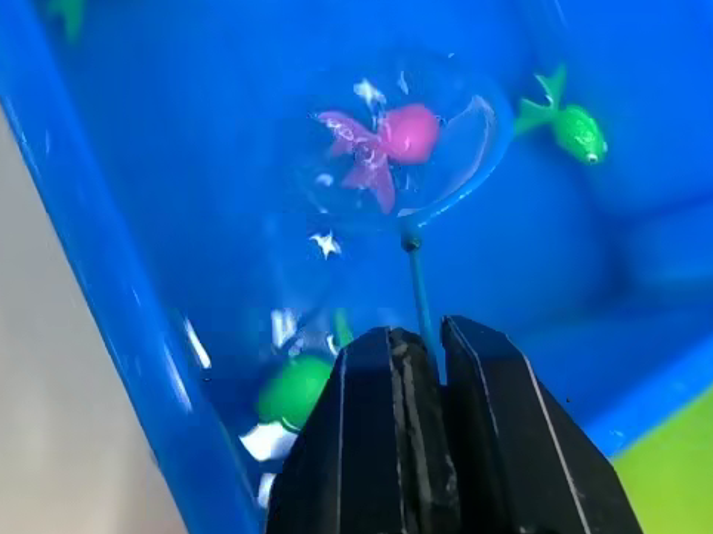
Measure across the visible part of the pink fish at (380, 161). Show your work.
Real span ~ 2.6 cm
Opposite edges: (378, 124), (385, 211)
Span in pixels = sqrt((385 - 378)**2 + (211 - 124)**2) = 87 px
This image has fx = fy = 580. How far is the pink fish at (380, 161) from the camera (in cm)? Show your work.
Depth = focal length * real span / span in pixels = 580 * 2.6 / 87 = 17.3 cm
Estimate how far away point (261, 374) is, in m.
0.162
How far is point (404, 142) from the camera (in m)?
0.175
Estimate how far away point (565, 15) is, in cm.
20.3
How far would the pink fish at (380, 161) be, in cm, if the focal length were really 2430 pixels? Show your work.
Depth = focal length * real span / span in pixels = 2430 * 2.6 / 87 = 72.6 cm
